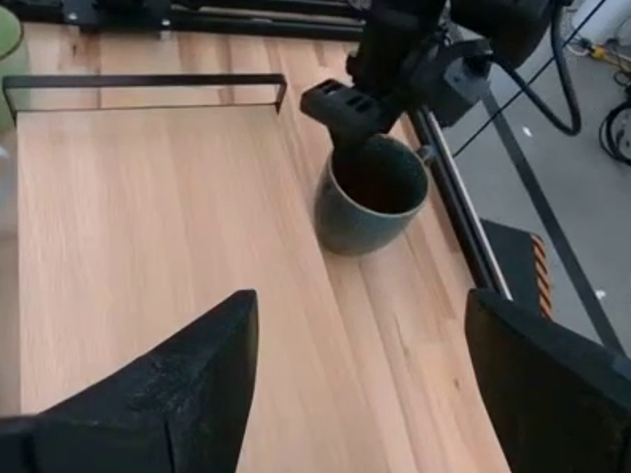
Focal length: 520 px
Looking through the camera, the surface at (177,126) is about 40.5 cm away.
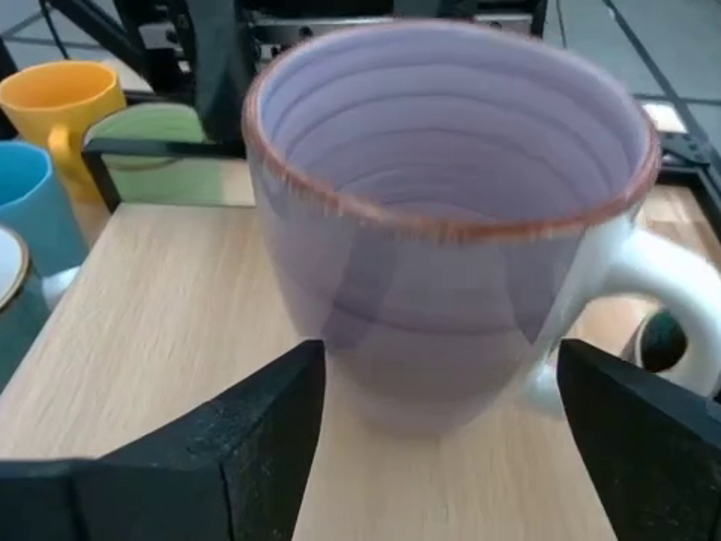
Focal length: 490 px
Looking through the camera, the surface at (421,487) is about 14.9 cm away.
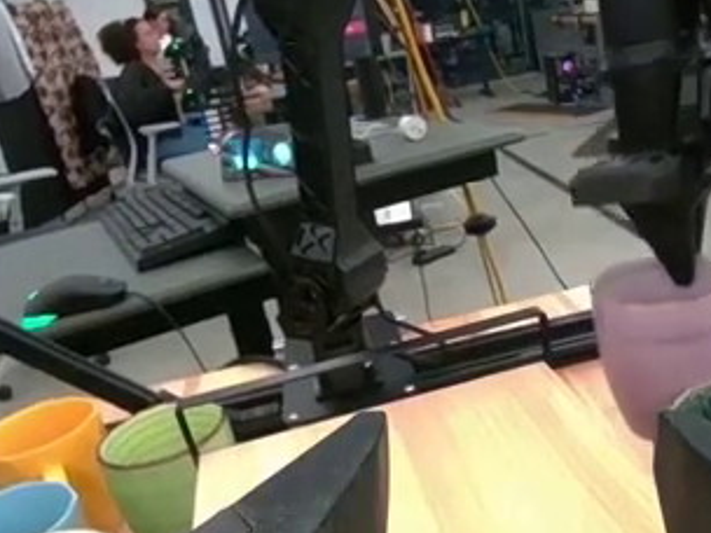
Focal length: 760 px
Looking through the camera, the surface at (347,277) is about 66.0 cm away.
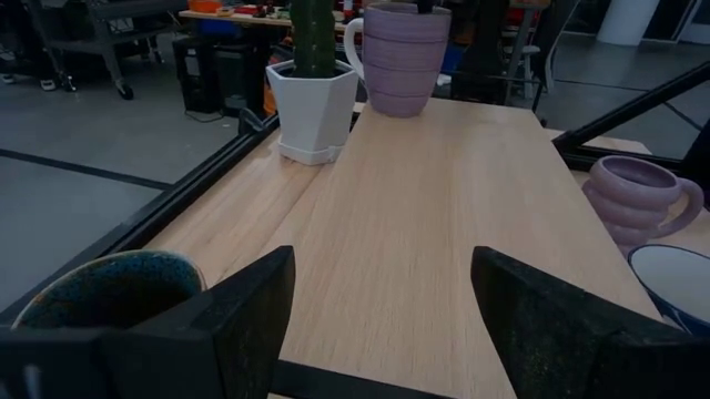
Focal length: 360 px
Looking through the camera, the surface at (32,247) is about 155.1 cm away.
